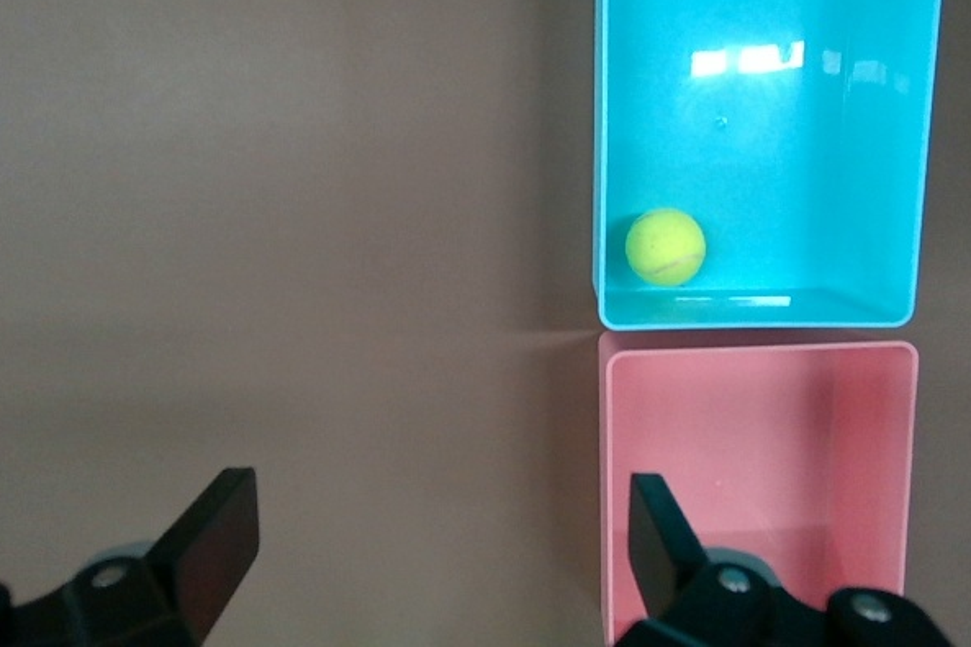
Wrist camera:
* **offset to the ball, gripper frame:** Right 15.9 centimeters, up 3.3 centimeters, forward 36.0 centimeters
